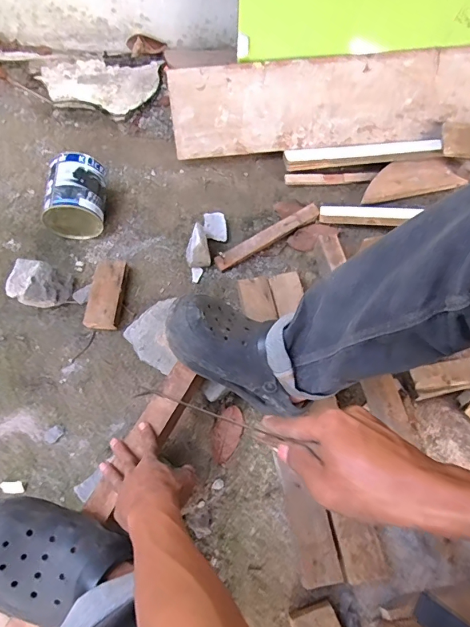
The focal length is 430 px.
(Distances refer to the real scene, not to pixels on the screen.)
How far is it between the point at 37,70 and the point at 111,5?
230mm

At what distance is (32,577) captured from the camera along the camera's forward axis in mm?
476

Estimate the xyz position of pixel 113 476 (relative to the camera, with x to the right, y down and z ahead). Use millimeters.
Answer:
(-162, 217, 571)

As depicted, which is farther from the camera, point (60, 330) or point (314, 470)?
point (60, 330)

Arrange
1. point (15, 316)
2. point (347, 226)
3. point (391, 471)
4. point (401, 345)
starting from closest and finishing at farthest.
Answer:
point (391, 471), point (401, 345), point (15, 316), point (347, 226)

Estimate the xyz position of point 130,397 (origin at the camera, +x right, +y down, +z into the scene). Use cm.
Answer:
(-18.6, 14.9, 76.2)

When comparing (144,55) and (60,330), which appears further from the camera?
(144,55)

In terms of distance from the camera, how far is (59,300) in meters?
0.797

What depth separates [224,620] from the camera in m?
0.262

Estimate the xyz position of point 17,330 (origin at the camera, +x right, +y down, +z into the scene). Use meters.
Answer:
(-0.407, 0.032, 0.798)

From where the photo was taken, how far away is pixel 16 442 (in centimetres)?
72.0

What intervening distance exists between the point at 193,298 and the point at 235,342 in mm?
86

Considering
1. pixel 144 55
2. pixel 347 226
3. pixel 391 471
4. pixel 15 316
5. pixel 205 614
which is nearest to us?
pixel 205 614

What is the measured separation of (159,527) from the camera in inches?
14.89

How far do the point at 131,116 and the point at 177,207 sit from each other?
10.54 inches

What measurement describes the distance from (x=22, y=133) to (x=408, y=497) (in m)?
1.049

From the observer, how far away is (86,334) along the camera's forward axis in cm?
79.9

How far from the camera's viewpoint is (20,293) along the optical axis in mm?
726

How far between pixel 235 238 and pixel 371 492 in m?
0.659

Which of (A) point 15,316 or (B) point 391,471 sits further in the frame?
(A) point 15,316

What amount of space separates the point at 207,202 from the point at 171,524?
27.08 inches

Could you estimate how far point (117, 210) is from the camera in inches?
35.39

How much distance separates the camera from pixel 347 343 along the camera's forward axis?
19.30 inches
